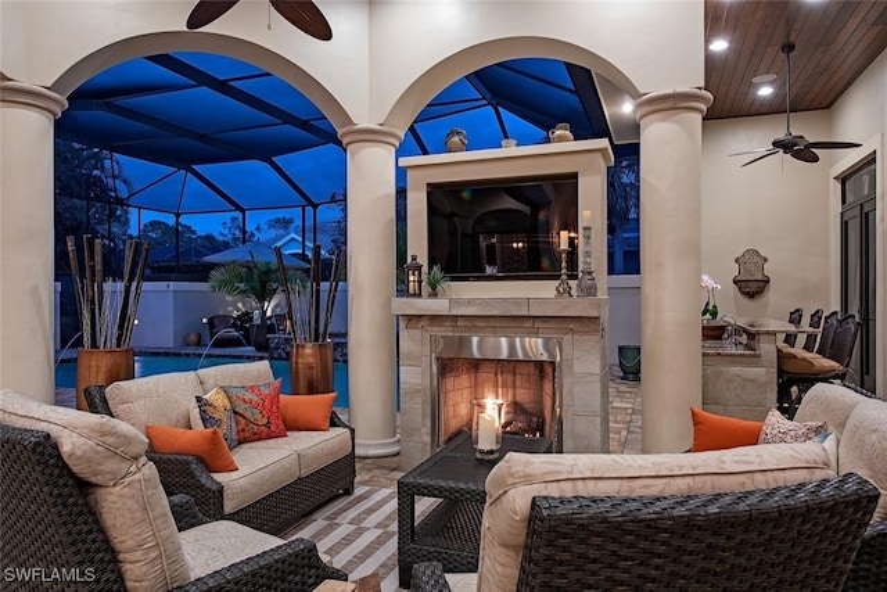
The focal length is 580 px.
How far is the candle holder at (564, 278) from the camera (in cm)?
417.2
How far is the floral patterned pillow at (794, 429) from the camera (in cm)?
209.8
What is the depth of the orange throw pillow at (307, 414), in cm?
358.6
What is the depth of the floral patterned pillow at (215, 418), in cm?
313.5
